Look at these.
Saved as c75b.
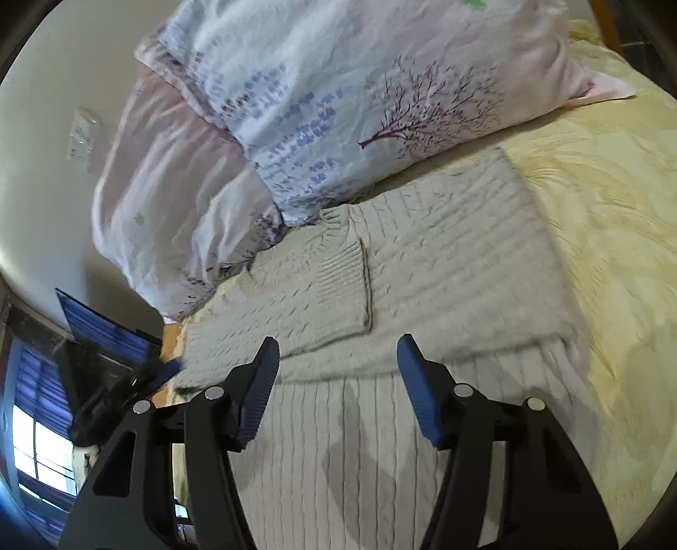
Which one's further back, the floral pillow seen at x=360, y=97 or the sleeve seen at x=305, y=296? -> The sleeve
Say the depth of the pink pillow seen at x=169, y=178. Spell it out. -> Thirty centimetres
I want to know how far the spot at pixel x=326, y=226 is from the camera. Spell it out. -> Twenty-nine centimetres
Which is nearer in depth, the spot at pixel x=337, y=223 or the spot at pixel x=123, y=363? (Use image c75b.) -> The spot at pixel x=337, y=223
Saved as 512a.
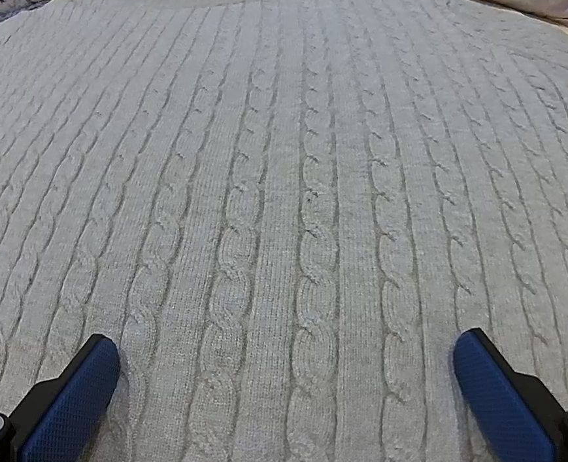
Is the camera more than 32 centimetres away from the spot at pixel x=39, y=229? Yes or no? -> No
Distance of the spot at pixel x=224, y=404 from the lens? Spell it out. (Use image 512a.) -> Ten centimetres
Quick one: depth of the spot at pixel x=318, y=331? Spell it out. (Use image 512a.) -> Twelve centimetres
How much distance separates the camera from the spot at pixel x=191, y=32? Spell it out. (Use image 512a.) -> Twenty-five centimetres
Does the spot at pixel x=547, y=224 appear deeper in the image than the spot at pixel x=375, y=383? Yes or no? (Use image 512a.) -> Yes
